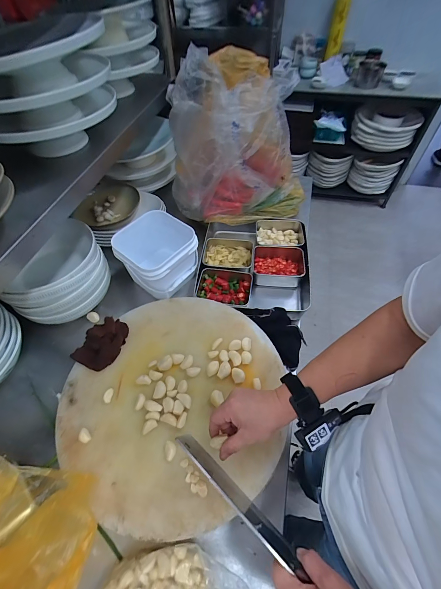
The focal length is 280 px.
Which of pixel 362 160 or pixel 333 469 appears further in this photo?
pixel 362 160

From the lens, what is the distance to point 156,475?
0.442m

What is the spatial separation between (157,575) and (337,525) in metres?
0.250

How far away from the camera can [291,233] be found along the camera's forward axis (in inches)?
33.46

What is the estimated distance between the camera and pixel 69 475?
15.84 inches

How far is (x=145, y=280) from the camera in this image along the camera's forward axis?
667mm

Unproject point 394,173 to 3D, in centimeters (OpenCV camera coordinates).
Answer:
(130.4, -90.7, 206.8)

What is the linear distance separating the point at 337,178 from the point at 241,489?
2389mm

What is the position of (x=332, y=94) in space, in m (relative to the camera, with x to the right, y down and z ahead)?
(0.771, -1.371, 1.895)

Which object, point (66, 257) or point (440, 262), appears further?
point (66, 257)

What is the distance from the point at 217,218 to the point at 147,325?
397 mm

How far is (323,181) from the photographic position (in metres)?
2.268

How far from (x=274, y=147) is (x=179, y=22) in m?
1.377

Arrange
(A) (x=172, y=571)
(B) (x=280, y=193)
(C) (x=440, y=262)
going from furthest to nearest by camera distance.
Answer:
(B) (x=280, y=193), (A) (x=172, y=571), (C) (x=440, y=262)

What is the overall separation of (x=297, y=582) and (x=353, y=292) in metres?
1.757

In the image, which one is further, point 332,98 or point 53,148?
point 332,98

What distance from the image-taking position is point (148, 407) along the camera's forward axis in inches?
19.28

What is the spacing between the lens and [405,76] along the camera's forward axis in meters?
1.830

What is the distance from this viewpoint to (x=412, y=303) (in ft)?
1.092

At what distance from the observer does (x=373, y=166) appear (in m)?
2.090

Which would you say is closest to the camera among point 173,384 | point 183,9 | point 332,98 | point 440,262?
point 440,262

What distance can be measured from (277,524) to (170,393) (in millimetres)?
288

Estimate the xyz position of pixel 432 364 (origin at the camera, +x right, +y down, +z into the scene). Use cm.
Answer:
(17.4, 5.7, 22.6)
